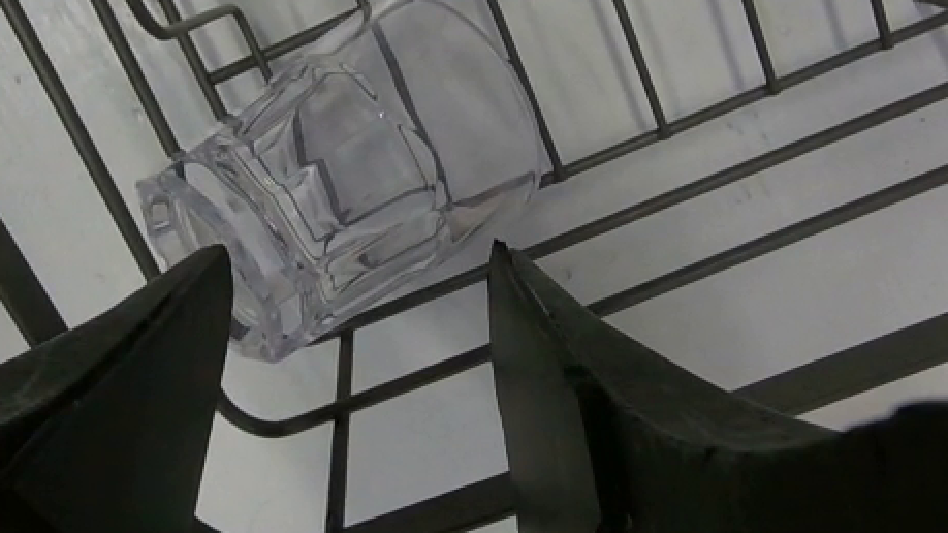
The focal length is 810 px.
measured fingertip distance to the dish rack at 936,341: 3.9 in.
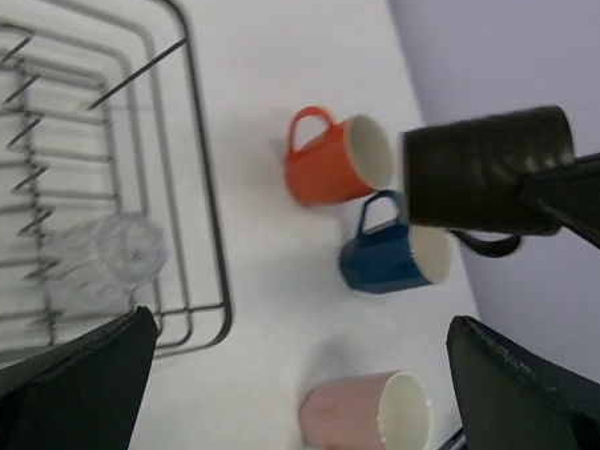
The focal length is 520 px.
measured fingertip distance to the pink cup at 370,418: 12.7 in.
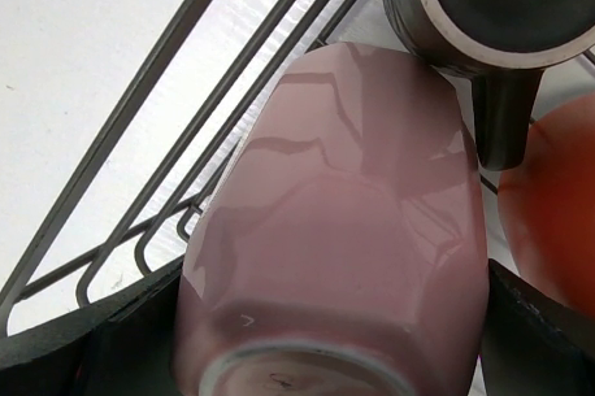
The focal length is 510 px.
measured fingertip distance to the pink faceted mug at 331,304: 2.3 in.
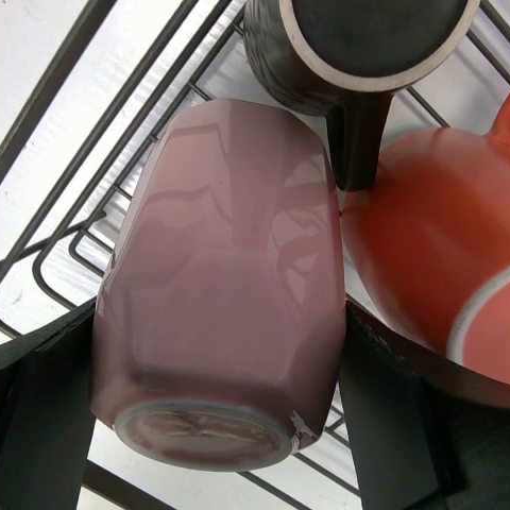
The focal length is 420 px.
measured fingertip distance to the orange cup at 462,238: 3.1 in.
